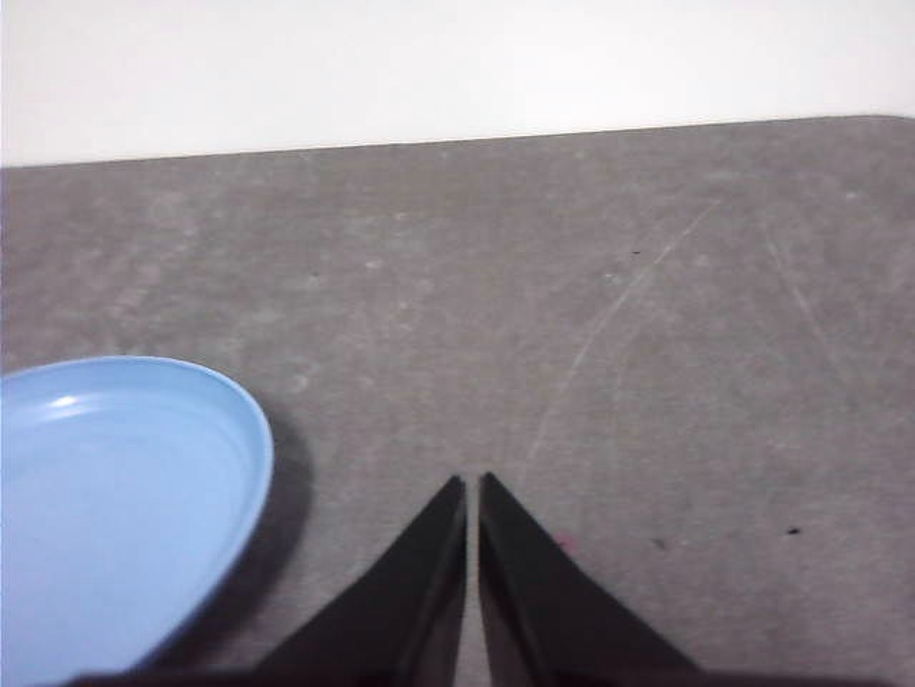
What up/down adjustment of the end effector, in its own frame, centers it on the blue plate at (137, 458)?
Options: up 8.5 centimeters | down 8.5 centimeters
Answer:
down 8.5 centimeters
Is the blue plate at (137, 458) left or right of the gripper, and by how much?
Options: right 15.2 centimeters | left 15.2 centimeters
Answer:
left 15.2 centimeters
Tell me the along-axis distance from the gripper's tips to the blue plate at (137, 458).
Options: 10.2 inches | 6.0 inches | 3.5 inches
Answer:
6.0 inches
